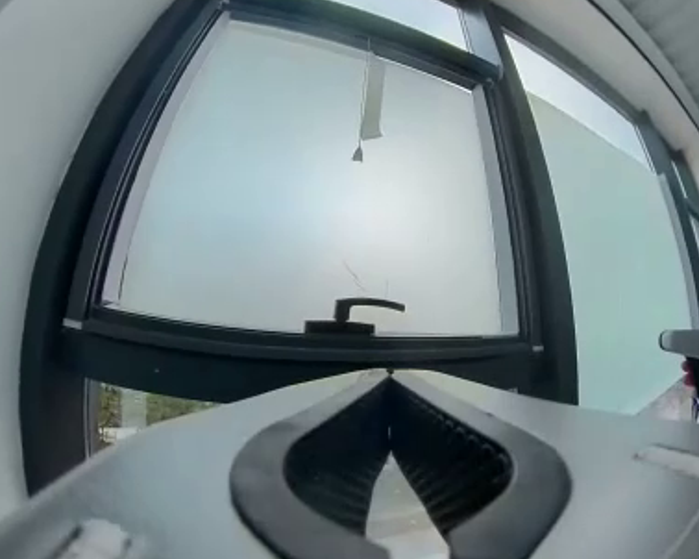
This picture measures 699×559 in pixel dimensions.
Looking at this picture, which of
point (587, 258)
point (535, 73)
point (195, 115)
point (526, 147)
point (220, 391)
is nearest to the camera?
point (220, 391)

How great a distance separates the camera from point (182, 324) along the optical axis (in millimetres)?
382

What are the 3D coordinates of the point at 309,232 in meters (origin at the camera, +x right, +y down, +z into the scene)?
(-0.074, -0.085, 0.506)

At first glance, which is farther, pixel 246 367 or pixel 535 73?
pixel 535 73

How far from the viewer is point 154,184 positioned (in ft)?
1.466

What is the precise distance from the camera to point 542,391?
497 millimetres

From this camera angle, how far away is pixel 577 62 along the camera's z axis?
38.84 inches

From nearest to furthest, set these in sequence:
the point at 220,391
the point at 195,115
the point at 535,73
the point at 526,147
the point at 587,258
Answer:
the point at 220,391 < the point at 195,115 < the point at 526,147 < the point at 587,258 < the point at 535,73

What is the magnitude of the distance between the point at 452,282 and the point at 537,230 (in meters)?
0.235

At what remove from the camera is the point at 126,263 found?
419 mm

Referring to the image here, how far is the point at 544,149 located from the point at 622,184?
0.613 metres

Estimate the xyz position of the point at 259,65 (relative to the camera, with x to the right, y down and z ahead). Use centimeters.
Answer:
(-22.4, -48.7, 52.8)

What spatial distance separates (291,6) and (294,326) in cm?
72.6

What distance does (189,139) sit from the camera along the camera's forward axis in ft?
1.550

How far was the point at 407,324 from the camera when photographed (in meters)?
0.523

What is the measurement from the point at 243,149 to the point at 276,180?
9.6cm

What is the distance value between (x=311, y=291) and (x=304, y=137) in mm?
316

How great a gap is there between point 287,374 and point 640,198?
1.702m

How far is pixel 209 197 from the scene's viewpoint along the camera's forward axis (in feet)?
1.543

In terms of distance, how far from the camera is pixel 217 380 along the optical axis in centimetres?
38.0

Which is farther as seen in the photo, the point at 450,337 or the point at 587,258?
the point at 587,258

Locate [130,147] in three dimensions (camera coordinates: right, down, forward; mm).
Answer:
(-363, -198, 366)

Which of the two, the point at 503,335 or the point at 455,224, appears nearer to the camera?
the point at 503,335
